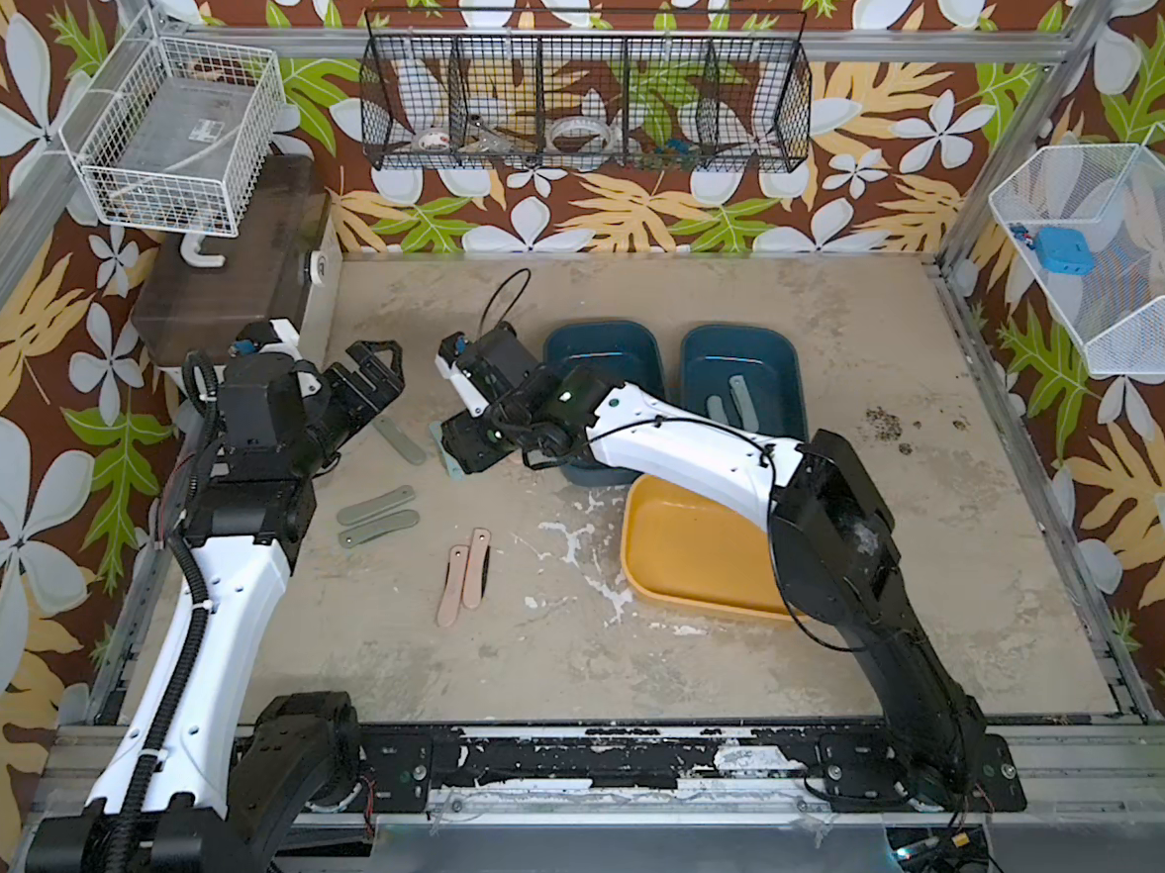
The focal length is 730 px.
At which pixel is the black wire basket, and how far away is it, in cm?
(418, 114), 101.9 cm
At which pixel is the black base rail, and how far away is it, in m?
(633, 767), 0.762 m
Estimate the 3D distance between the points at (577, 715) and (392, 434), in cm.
43.7
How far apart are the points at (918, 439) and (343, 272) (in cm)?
91.4
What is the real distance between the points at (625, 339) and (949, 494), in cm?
47.9
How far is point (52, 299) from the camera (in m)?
0.77
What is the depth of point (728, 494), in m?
0.57
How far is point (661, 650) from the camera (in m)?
0.84
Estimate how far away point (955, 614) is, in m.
0.86
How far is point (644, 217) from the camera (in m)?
1.21
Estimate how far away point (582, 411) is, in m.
0.66
